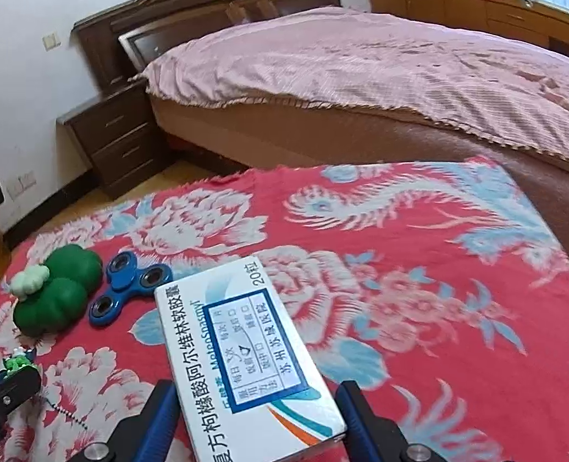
<question>Say the depth of point [168, 184].</question>
<answer>1561 millimetres</answer>
<question>Say the depth of the red floral tablecloth seen at [446, 261].</question>
<answer>207 millimetres</answer>
<question>Say the depth of point [395, 281].</question>
<answer>202 millimetres</answer>
